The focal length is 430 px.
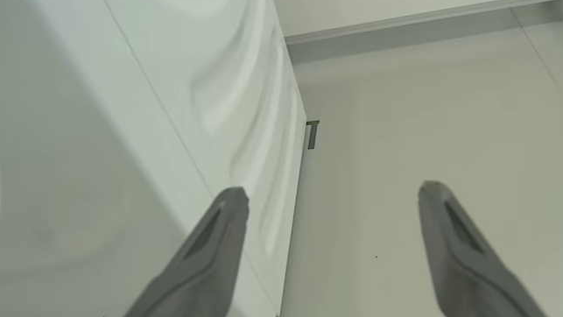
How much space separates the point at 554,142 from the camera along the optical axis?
0.613m

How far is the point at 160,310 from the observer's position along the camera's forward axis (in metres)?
0.079

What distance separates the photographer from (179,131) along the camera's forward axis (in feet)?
1.113

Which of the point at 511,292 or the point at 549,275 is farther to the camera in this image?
the point at 549,275

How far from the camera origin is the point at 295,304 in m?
0.549

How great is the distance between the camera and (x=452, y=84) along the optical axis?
2.570ft

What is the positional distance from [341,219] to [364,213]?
0.034 meters

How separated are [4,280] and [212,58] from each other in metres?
0.278

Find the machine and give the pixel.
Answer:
[125,45]

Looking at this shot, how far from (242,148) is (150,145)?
16.0 centimetres

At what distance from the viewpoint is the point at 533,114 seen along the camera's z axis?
0.668 m

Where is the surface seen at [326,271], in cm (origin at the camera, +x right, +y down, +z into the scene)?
(5.9, 14.7, 57.1)

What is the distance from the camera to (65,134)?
28.4 cm

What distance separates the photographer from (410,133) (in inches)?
28.31

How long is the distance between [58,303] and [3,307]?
6.7cm

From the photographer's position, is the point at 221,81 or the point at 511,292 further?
the point at 221,81

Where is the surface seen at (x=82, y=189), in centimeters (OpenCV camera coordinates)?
(-13.6, 2.1, 32.1)

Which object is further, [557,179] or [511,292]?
[557,179]
